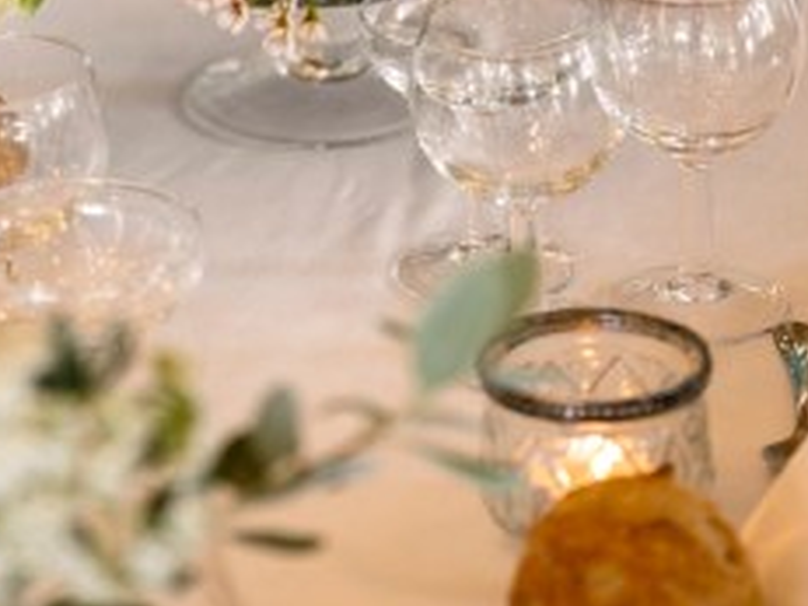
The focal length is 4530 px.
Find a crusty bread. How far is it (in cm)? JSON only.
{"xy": [638, 600], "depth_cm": 136.8}
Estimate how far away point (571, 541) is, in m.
1.38
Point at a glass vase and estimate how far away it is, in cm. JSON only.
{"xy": [330, 43], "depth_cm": 176.7}
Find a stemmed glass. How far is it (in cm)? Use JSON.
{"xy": [701, 99], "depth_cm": 160.8}
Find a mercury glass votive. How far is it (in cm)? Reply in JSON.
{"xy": [592, 404], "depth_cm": 141.4}
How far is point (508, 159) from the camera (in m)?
1.60
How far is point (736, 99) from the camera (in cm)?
160.9
